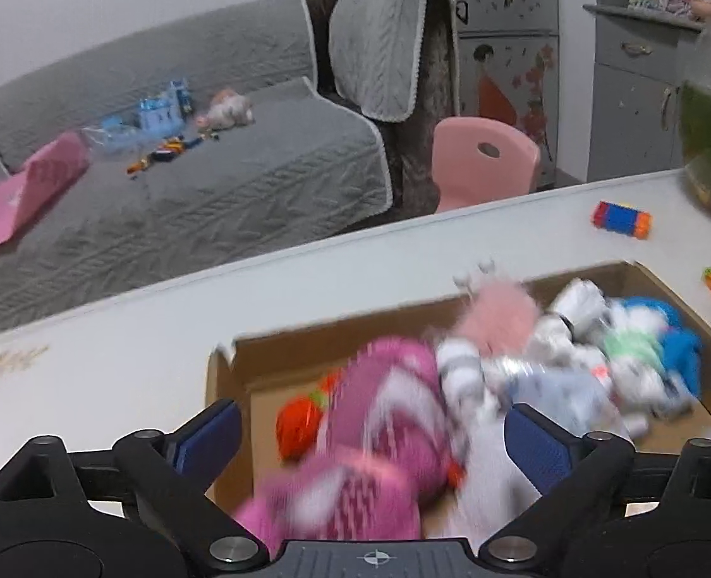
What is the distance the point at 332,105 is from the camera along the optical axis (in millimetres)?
1231

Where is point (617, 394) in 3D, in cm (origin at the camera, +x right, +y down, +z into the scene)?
(14.9, 6.0, 23.6)

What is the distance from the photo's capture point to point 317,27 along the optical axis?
1.370 metres

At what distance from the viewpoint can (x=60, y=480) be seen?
72 mm

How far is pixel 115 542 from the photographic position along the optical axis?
5.7cm

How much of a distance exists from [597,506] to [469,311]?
25.2cm

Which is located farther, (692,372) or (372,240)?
(372,240)

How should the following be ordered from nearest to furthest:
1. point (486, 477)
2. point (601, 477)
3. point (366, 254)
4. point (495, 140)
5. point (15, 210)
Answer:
point (601, 477) < point (486, 477) < point (366, 254) < point (495, 140) < point (15, 210)

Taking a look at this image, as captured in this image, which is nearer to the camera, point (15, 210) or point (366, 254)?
point (366, 254)

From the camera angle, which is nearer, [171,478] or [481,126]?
[171,478]

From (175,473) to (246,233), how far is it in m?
1.040

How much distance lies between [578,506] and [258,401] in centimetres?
27.3

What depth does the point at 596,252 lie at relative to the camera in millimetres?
429

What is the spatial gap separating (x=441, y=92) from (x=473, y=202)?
14.09 inches

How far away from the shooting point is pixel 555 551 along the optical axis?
57 millimetres

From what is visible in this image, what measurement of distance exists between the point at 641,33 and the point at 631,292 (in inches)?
42.37

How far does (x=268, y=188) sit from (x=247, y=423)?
0.823 m

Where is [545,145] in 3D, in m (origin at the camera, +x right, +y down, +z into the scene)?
(0.639, -0.489, 1.461)

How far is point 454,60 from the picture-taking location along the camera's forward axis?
1.043 meters

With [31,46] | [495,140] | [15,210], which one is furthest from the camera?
[31,46]

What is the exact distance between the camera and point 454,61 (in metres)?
1.043

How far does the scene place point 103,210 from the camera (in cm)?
96.4

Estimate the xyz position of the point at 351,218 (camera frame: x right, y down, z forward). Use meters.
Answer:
(-0.011, -0.172, 1.151)
